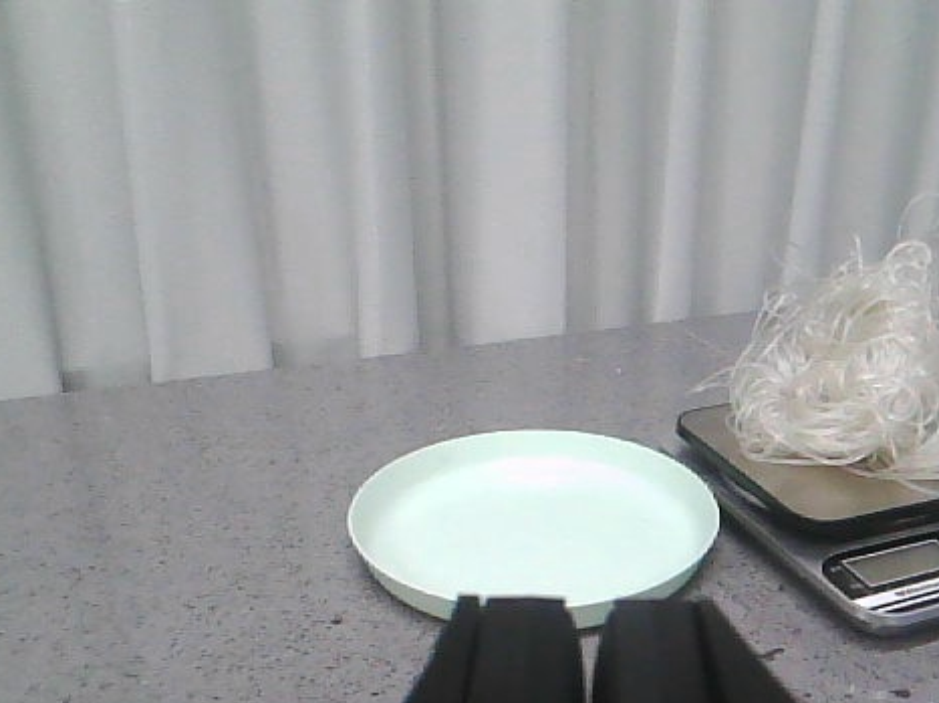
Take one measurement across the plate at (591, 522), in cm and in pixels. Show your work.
Actual span ≈ 18.0 cm
Opposite edges: (350, 513), (713, 539)
Span in the image = √((713 − 350)² + (539 − 513)²) = 364 px
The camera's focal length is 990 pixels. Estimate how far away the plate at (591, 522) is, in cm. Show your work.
Distance = focal length × actual span / span in the image = 990 × 18.0 / 364 = 49.0 cm
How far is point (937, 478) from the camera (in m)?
0.50
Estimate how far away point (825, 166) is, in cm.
86.6
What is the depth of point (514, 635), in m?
0.10
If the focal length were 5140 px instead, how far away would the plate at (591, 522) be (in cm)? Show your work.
Distance = focal length × actual span / span in the image = 5140 × 18.0 / 364 = 254.2 cm
